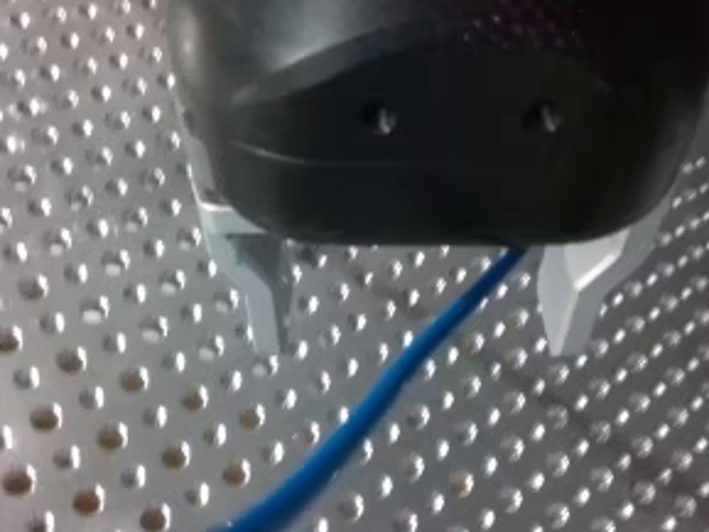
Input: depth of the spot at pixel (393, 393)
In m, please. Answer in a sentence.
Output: I'd say 0.275 m.
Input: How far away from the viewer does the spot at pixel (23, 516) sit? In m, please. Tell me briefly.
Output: Approximately 0.210 m.
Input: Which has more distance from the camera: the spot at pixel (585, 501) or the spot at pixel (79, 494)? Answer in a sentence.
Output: The spot at pixel (585, 501), it's more distant.
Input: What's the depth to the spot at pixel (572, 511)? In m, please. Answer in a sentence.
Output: It's roughly 0.277 m from the lens.
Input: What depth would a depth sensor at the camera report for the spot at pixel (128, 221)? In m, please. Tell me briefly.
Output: About 0.275 m from the camera.
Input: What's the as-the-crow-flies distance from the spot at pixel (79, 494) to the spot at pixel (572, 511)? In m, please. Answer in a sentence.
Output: I get 0.174 m.
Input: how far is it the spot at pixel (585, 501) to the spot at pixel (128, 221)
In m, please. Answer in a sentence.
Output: My estimate is 0.200 m.
